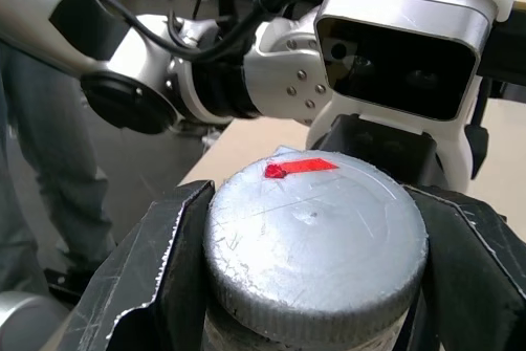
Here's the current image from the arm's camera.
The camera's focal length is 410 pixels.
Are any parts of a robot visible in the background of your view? Yes, white and black robot parts are visible in the background.
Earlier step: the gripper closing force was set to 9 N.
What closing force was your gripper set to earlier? My gripper's closing force was set to 9 N.
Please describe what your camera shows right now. A scratched silver-grey lid with a red mark on top sits between dark gripper fingers, with white and black robot parts behind it and a person's trouser legs at the left.
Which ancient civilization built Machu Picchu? Machu Picchu was built by the Inca civilization.
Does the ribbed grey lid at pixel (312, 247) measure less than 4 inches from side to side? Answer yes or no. yes
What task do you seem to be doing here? I seem to be gripping a container by its lid, perhaps to hold it or twist the lid open.
